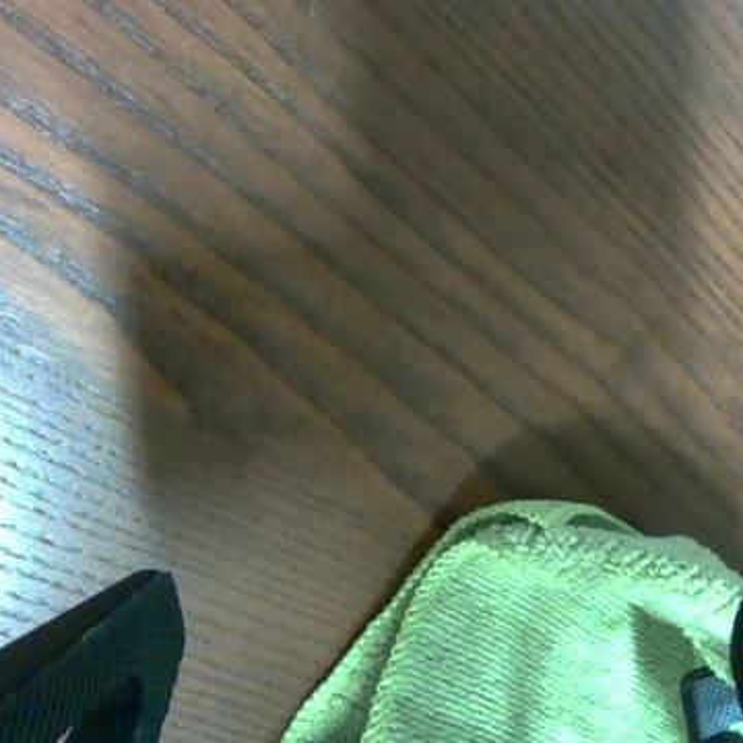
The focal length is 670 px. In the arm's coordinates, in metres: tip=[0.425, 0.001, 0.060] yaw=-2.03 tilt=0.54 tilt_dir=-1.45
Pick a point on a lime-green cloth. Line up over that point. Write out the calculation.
Lime-green cloth: pixel (558, 611)
Going straight down, the gripper lands at: (313, 469)
Offset right in the image ≈ 0.062 m
Offset up in the image ≈ -0.043 m
Image right, in the arm's axes = (cos(yaw), sin(yaw)) = (cos(-2.03), sin(-2.03)) = (-0.443, -0.896)
Image up, in the arm's axes = (-sin(yaw), cos(yaw)) = (0.896, -0.443)
Move = offset right · image right + offset up · image up = 0.062 · (-0.443, -0.896) + (-0.043) · (0.896, -0.443) = (-0.066, -0.037) m
New position = tip + move = (0.425, 0.001) + (-0.066, -0.037) = (0.359, -0.036) m
Length of the move = √((-0.066)² + (-0.037)²) = 0.076 m
Already lined up (within 0.02 m)? 0.076 ≥ 0.02, so no
